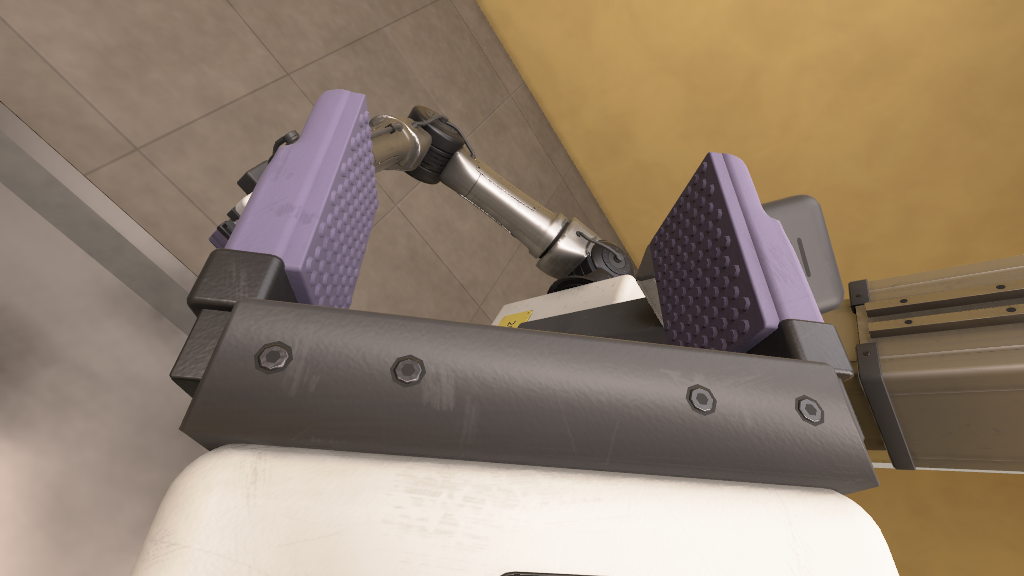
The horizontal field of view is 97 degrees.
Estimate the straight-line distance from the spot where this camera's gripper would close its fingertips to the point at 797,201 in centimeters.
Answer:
28.3

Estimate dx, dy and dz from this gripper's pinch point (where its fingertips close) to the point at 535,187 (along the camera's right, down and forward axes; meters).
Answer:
(0.133, -0.560, 2.559)

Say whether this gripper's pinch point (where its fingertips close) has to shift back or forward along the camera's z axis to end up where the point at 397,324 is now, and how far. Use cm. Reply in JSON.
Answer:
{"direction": "back", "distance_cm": 6.1}

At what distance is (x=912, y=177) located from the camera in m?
2.341

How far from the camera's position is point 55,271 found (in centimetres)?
58.1

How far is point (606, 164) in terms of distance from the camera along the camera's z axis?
2980 millimetres

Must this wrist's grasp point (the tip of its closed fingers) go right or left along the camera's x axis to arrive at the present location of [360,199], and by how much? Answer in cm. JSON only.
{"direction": "left", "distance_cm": 4.2}

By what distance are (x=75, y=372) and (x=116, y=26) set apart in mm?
1279

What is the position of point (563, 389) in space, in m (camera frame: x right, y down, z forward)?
(0.007, 0.015, 0.066)

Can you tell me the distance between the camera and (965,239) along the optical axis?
7.975ft

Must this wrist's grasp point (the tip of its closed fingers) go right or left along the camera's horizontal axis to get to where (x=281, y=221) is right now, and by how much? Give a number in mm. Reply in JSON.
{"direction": "left", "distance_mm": 46}

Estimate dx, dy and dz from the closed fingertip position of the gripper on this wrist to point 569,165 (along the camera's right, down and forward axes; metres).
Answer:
(0.375, -0.779, 2.896)

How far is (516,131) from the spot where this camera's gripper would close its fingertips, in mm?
2683

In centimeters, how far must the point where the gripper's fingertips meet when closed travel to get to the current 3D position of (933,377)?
40.5

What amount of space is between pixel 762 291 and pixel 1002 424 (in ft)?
1.426

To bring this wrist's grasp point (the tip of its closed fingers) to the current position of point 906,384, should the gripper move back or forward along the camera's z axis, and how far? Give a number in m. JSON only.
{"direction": "forward", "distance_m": 0.240}

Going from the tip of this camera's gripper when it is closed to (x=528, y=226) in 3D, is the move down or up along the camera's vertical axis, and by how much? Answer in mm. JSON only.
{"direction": "up", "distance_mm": 74}

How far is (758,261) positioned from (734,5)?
265.9 centimetres

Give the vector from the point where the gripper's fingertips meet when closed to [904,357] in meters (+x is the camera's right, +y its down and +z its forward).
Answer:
(0.317, 0.087, 0.248)

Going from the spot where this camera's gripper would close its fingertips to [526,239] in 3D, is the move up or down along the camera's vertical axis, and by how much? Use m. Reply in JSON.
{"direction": "up", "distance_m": 0.053}
